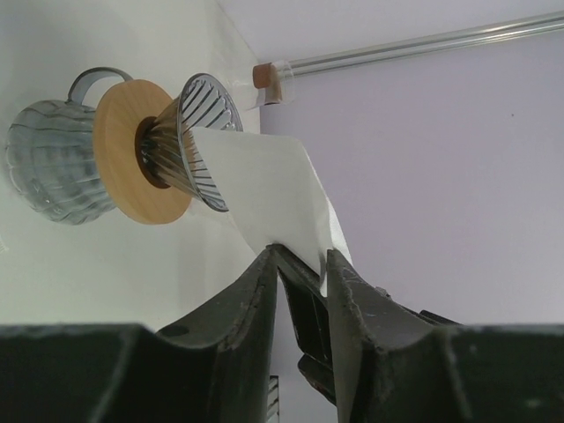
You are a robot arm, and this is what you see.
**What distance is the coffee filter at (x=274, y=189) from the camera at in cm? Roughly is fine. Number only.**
15

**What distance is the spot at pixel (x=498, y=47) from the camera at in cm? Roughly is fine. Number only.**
80

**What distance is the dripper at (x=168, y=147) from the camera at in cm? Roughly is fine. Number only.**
28

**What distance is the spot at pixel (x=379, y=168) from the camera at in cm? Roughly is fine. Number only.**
85

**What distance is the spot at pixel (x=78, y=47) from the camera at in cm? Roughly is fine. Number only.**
40

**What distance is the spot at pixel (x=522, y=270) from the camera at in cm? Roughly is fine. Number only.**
73

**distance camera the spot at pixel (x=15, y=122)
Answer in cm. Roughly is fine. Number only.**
31

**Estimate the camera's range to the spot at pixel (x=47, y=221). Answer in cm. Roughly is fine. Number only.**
34

